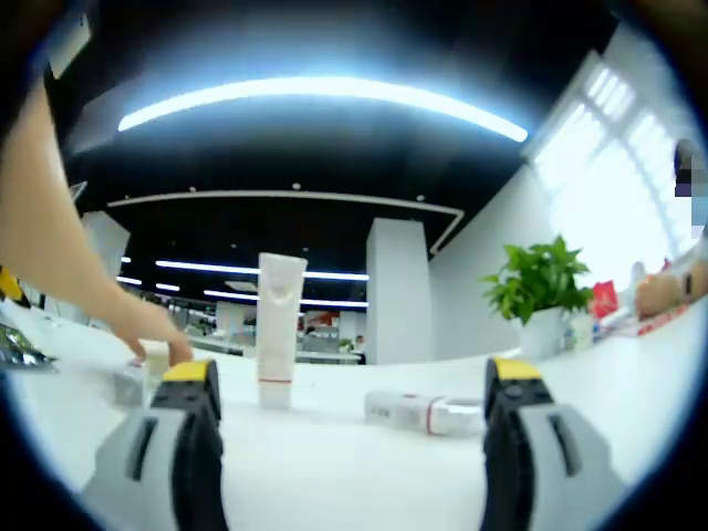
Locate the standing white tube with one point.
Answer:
(278, 330)

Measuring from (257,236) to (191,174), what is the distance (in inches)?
57.31

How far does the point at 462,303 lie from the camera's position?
2.80m

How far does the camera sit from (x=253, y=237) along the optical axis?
3.42 metres

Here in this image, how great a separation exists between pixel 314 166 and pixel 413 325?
6.953ft

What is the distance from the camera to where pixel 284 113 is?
1696 millimetres

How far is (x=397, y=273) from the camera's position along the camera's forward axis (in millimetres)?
2902

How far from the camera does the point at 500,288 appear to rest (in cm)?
59.1

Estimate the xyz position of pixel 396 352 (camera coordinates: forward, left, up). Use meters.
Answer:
(2.507, -0.470, -0.926)

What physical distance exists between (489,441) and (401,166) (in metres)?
2.50

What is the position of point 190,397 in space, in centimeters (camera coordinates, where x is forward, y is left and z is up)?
(6.3, 6.2, -4.8)

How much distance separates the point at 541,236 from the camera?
5.523ft

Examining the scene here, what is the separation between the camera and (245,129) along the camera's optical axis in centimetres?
179.8

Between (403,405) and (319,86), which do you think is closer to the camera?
(403,405)

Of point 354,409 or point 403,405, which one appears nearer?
point 403,405

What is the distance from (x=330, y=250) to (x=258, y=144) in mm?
2084

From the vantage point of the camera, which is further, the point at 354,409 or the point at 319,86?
the point at 319,86

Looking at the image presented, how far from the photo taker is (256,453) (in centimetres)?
13.2
